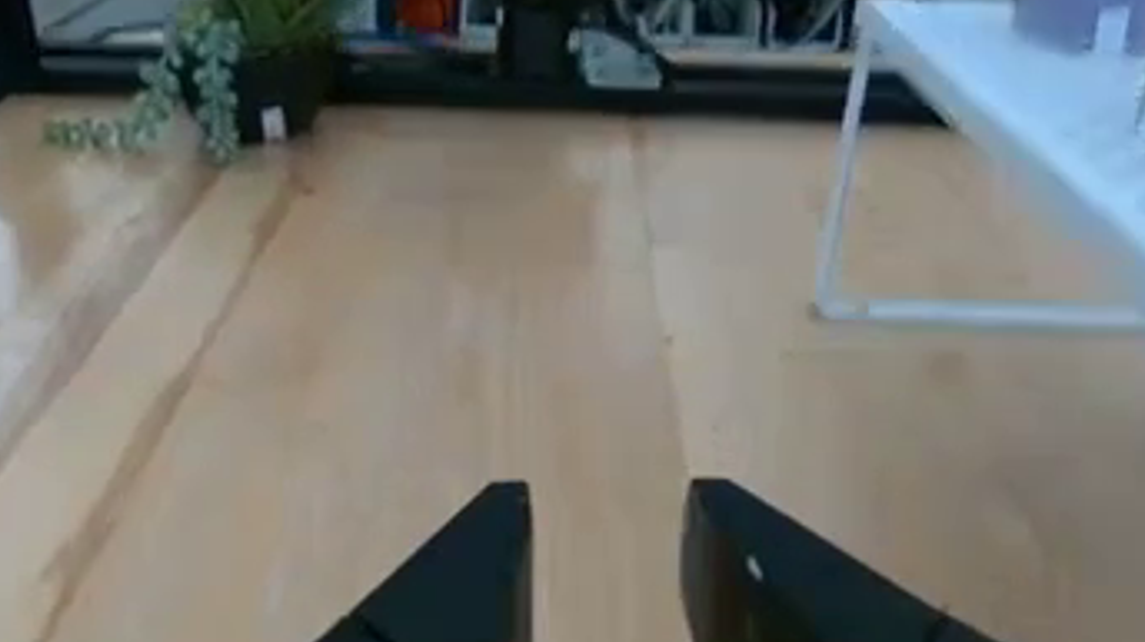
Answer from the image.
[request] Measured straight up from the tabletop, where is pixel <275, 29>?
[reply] It's 7.1 centimetres up.
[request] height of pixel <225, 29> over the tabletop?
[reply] It's 7.2 centimetres up.
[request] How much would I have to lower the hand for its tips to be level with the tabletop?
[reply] I'd estimate 15.6 centimetres.
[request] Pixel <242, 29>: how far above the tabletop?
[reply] It's 7.1 centimetres up.
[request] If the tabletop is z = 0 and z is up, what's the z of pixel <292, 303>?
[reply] It's 0.0 centimetres up.
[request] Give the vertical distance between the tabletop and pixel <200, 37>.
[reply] It's 6.7 centimetres up.
